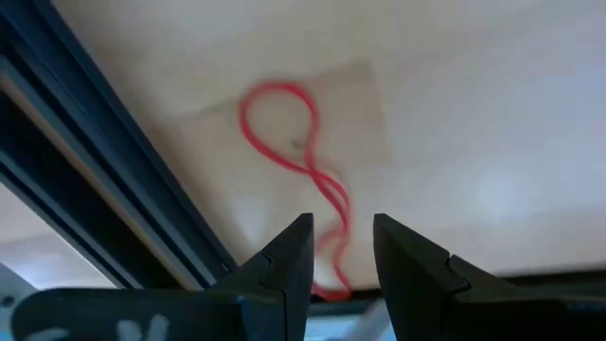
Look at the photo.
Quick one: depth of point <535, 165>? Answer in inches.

Somewhere near 5 in.

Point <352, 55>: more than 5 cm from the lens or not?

Yes

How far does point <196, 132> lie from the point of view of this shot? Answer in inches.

Approximately 6 in.

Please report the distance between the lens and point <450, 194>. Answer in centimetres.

About 15 cm.

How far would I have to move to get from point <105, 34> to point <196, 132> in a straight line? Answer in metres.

Looks like 0.05 m.

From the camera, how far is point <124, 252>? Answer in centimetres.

Maybe 18 cm.

